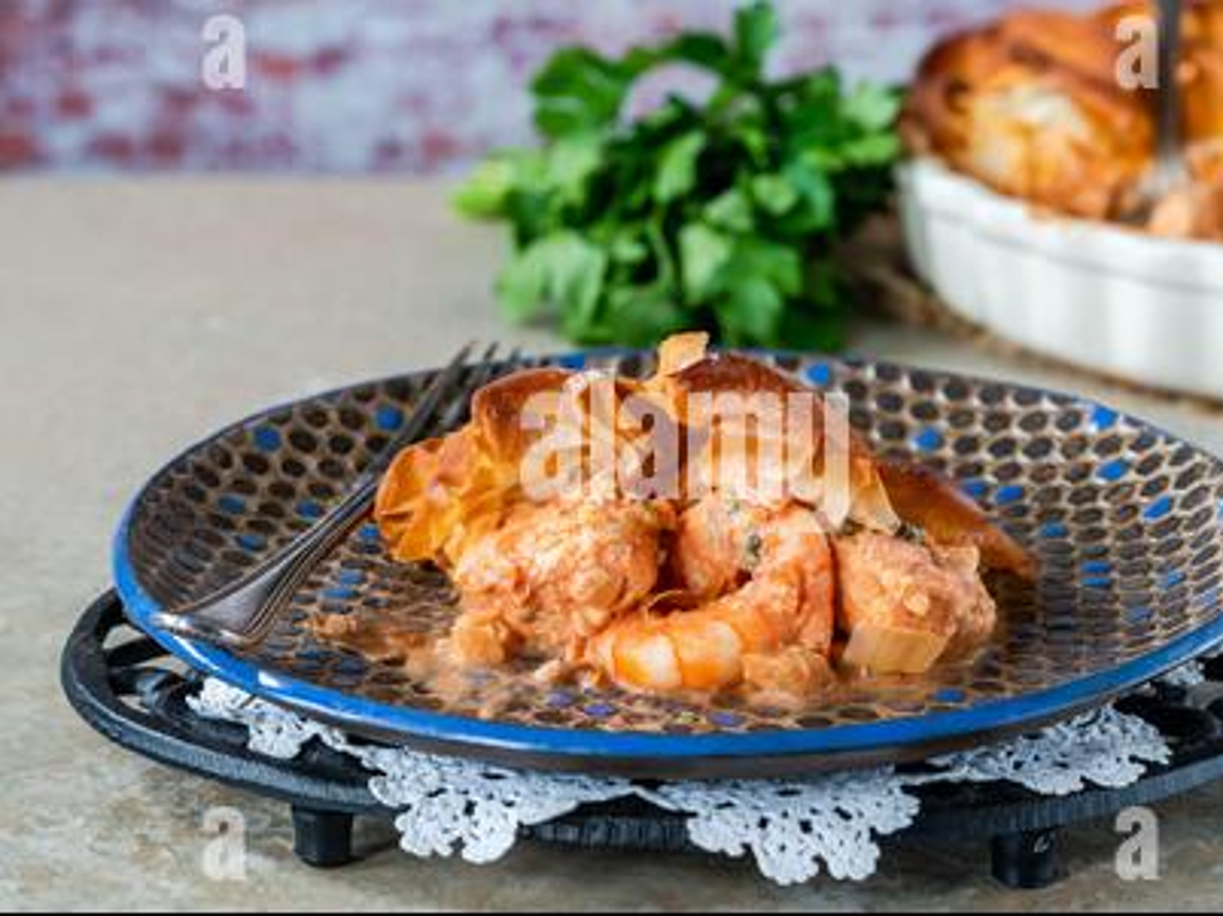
**How long is the white lace doily at 710,814 (cm)? Just the number.**
20.8

